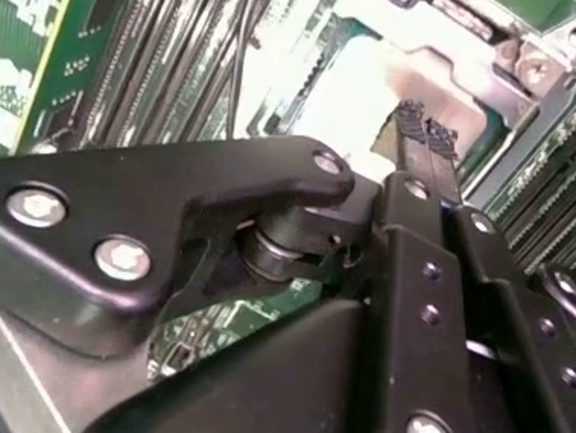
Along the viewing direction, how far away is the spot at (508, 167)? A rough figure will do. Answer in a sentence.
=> The depth is 16 centimeters.
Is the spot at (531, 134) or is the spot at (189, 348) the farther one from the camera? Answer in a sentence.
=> The spot at (189, 348) is further away.
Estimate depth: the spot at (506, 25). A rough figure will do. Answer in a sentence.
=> I'd say 14 centimeters.
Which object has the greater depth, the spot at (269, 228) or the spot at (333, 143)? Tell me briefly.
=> the spot at (333, 143)
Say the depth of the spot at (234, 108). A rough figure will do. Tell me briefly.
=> About 17 centimeters.
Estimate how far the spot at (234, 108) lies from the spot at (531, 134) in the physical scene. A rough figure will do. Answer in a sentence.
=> It comes to 8 centimeters.
